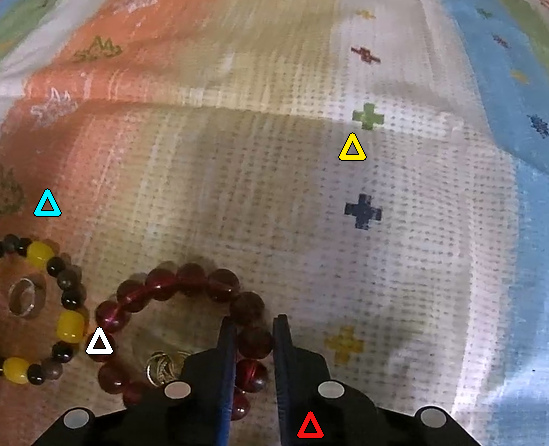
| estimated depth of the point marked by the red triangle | 2.7 in |
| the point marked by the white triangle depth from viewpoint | 4.4 in |
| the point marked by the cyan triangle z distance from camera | 5.4 in |
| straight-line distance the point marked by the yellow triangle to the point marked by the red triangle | 4.8 in |
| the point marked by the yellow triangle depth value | 6.0 in |
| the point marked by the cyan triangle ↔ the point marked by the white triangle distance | 3.1 in |
